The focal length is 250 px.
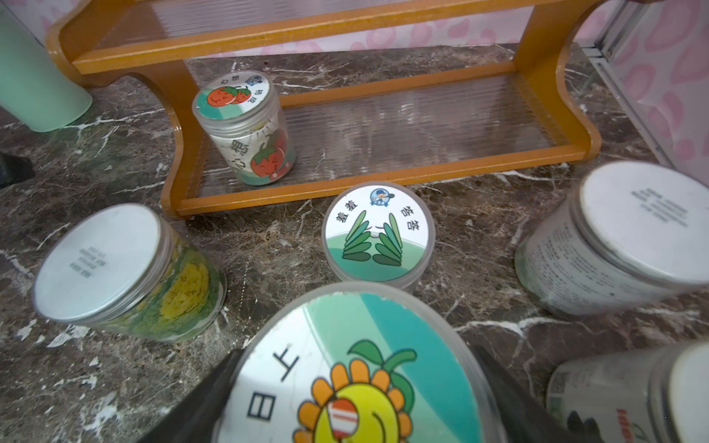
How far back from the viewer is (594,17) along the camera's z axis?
1.453 ft

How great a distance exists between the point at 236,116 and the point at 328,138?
142mm

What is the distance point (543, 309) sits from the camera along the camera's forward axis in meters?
0.229

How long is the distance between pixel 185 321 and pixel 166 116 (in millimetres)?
374

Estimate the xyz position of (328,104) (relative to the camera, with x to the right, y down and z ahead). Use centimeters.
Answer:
(-3.6, -17.0, 38.4)

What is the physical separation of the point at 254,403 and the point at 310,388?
0.69 inches

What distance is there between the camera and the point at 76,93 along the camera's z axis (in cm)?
43.3

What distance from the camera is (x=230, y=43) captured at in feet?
0.640

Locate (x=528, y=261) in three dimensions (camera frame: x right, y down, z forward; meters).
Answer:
(0.160, 0.033, 0.225)

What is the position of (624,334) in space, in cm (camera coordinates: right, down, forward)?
(23.6, 9.0, 21.3)

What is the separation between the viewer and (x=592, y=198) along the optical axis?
0.168 meters

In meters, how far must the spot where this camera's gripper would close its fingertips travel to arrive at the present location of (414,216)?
0.117

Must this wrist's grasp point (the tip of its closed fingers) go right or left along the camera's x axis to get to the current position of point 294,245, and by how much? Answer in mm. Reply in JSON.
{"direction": "left", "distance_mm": 66}

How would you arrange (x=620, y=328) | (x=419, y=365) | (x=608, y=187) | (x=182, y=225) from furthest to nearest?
1. (x=182, y=225)
2. (x=620, y=328)
3. (x=608, y=187)
4. (x=419, y=365)

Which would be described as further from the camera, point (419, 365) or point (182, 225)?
point (182, 225)

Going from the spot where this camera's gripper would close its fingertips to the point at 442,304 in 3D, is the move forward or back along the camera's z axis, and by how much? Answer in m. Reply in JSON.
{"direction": "forward", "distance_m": 0.143}

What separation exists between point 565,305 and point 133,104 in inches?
26.93

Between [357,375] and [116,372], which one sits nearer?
[357,375]

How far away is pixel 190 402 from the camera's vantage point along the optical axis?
6.8 centimetres

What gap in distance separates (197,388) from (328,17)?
0.233 m

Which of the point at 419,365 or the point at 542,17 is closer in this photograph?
the point at 419,365

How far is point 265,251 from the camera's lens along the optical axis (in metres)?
0.282

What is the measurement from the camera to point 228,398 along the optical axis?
0.259 feet

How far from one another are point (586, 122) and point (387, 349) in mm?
355

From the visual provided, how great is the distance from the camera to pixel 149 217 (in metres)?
0.192

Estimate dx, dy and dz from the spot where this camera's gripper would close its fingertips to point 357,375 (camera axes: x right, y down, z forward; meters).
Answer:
(0.001, -0.005, -0.017)

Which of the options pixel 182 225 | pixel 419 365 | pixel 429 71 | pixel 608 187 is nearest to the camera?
pixel 419 365
